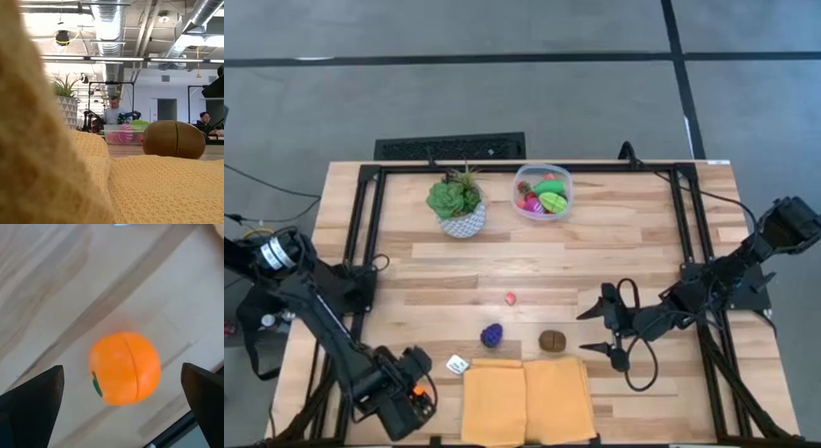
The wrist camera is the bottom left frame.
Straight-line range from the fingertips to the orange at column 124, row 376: 2.0 cm.
